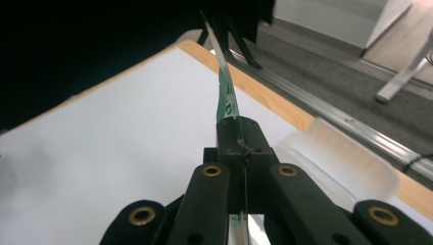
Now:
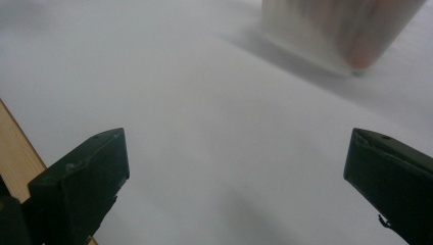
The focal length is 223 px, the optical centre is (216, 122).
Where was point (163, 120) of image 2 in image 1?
out of view
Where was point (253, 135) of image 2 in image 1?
out of view
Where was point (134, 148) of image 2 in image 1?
out of view
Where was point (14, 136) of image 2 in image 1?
out of view
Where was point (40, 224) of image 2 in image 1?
on the gripper
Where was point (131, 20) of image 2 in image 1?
[108, 192]
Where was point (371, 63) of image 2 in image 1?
out of view
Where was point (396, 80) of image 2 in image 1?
out of view
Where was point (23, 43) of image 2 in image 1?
[28, 214]
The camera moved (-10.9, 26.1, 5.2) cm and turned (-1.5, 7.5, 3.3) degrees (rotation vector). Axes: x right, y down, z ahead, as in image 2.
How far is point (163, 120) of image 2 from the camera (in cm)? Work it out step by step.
In image 1: out of view, so can't triangulate
Depth by eye ≈ 19.8 cm
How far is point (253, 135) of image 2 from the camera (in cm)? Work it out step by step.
In image 1: out of view, so can't triangulate
Depth by eye ≈ 18.9 cm
